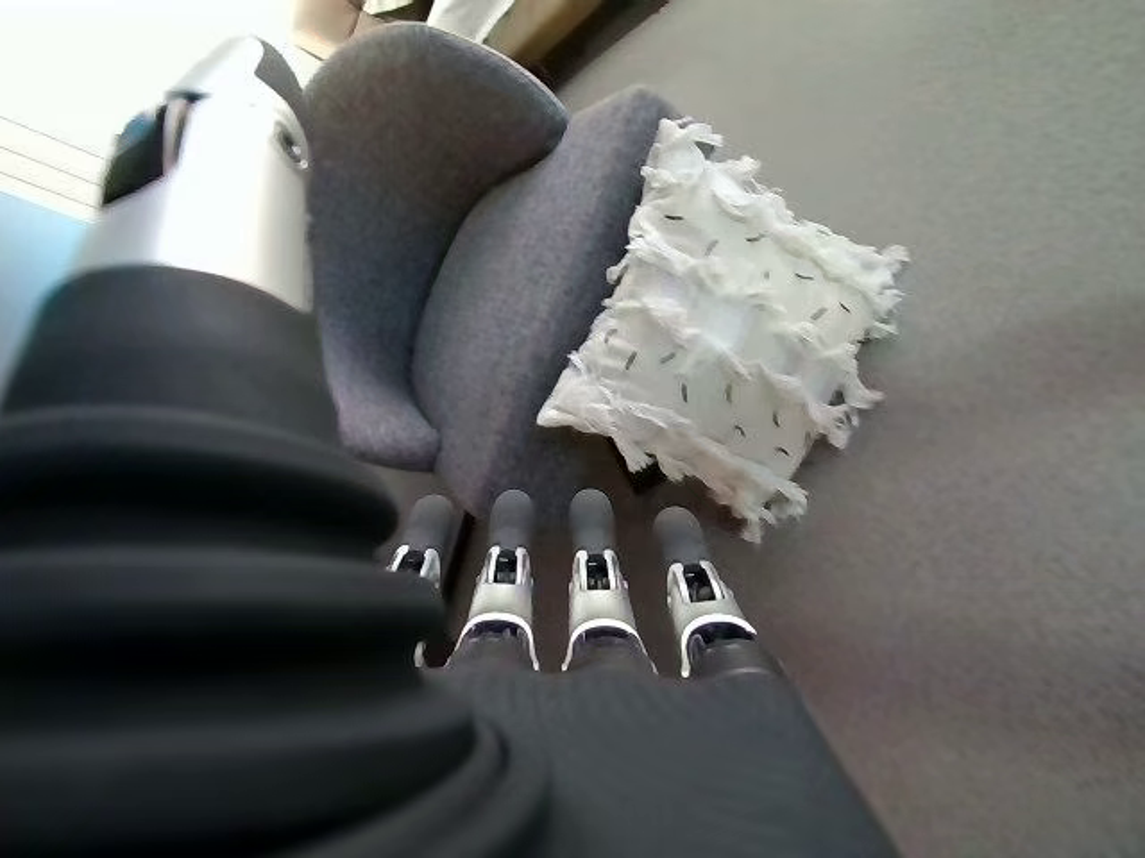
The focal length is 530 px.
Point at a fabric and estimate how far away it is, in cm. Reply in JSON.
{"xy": [712, 367], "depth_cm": 60.8}
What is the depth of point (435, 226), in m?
1.103
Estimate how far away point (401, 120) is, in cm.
91.4
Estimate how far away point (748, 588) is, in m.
0.791
